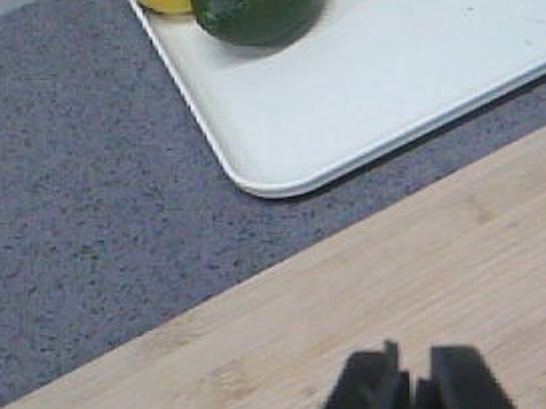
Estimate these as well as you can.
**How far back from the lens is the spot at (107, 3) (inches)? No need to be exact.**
Estimated at 25 in.

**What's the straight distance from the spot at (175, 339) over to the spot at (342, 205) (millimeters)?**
Just about 102 mm.

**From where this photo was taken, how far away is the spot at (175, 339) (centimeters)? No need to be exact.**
About 41 cm.

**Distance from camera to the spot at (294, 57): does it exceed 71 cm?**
No

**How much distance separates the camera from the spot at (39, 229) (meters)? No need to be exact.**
It's roughly 0.51 m from the lens.

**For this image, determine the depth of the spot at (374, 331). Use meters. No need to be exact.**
I'd say 0.38 m.

